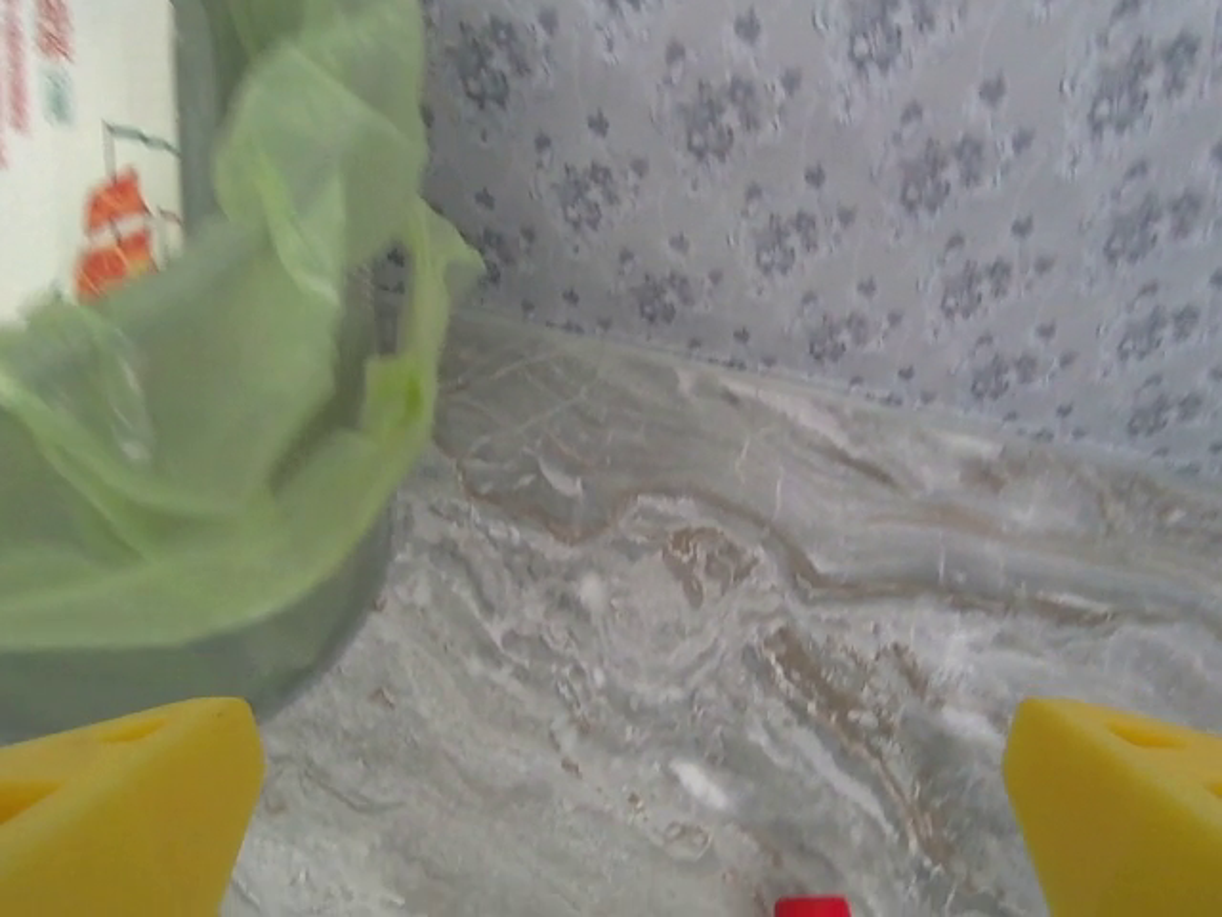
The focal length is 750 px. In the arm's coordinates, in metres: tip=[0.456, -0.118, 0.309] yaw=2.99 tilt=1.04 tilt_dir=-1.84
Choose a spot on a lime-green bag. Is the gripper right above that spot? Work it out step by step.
Lime-green bag: at (188, 482)
Where the gripper would land: (508, 891)
Offset right in the image ≈ -0.074 m
Offset up in the image ≈ 0.046 m
Image right, in the arm's axes = (cos(yaw), sin(yaw)) = (cos(2.99), sin(2.99)) = (-0.989, 0.151)
Image up, in the arm's axes = (-sin(yaw), cos(yaw)) = (-0.151, -0.989)
Move = offset right · image right + offset up · image up = -0.074 · (-0.989, 0.151) + 0.046 · (-0.151, -0.989) = (0.066, -0.057) m
Target = tip + move = (0.456, -0.118) + (0.066, -0.057) = (0.522, -0.175) m
Length of the move = √(0.066² + (-0.057)²) = 0.087 m
Lined up (within 0.02 m)? 0.087 ≥ 0.02, so no
